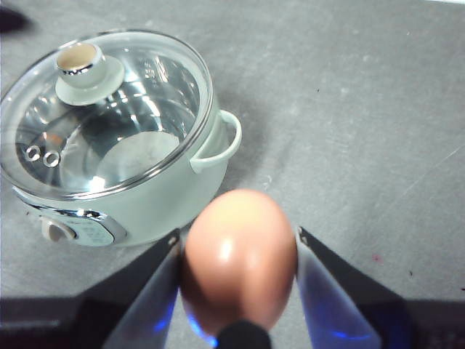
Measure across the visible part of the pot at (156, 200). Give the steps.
True size ≈ 22.5 cm
Edges: (17, 197), (212, 83)
Size in the image = √((212 - 17)² + (197 - 83)²) = 226 px
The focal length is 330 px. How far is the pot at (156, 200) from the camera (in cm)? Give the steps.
Depth = focal length · true size / size in the image = 330 · 22.5 / 226 = 32.9 cm
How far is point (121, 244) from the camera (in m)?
0.370
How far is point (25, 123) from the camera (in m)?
0.383
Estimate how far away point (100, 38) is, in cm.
38.8
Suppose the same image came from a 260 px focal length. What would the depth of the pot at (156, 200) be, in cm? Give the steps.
Depth = focal length · true size / size in the image = 260 · 22.5 / 226 = 25.9 cm
